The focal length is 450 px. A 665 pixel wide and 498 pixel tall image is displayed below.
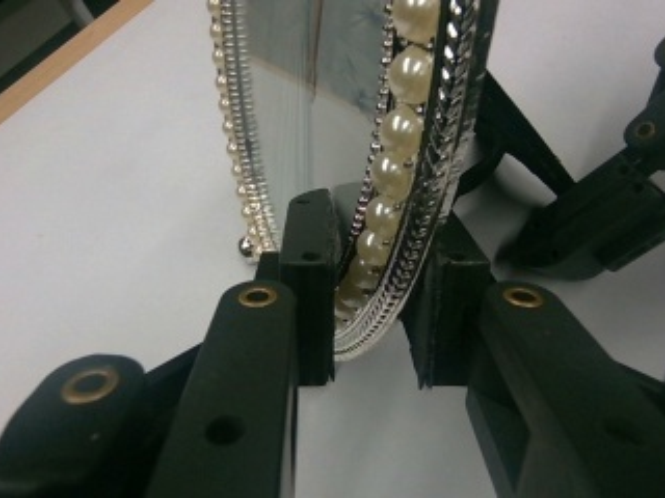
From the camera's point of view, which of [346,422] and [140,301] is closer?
[346,422]

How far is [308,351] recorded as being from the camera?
86 mm

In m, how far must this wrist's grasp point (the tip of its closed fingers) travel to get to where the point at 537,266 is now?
0.074

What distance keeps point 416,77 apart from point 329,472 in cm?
11.7

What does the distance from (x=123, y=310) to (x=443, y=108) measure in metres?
0.173

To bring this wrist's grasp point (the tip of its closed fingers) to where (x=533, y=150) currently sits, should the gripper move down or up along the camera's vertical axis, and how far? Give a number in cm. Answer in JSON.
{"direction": "up", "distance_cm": 3.0}

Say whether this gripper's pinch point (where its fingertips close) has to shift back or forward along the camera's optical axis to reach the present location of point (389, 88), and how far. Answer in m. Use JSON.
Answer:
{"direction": "back", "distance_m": 0.032}

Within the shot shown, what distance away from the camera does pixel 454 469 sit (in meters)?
0.130

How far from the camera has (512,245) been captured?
0.554ft

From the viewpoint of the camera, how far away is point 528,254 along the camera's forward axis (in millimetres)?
149

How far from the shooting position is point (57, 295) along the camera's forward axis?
0.692ft

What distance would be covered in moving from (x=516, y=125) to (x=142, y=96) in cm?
25.7

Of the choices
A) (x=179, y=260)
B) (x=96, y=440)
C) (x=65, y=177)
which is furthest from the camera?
(x=65, y=177)

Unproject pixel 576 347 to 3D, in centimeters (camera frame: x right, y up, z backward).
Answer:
(3.6, -1.4, -6.5)

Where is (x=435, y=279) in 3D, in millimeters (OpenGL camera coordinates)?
(19, -6, -84)

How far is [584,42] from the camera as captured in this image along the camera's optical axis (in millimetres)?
229

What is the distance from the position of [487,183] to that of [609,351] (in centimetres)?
8.1

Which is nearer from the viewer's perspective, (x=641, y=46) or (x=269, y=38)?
(x=269, y=38)

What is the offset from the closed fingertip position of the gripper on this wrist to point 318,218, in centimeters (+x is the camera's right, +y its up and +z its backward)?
(-0.8, 0.2, 0.7)

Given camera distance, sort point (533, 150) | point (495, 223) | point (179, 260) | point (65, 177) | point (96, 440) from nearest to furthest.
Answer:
point (96, 440), point (533, 150), point (495, 223), point (179, 260), point (65, 177)

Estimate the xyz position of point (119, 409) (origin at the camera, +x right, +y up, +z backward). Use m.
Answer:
(-0.027, -0.020, -0.057)

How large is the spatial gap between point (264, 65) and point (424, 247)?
0.088 metres

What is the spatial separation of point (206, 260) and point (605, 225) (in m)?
0.154

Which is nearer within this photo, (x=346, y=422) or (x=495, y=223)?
(x=346, y=422)

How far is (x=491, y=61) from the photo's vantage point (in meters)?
0.238

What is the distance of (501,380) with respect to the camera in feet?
0.246

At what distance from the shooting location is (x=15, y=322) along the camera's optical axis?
207 mm
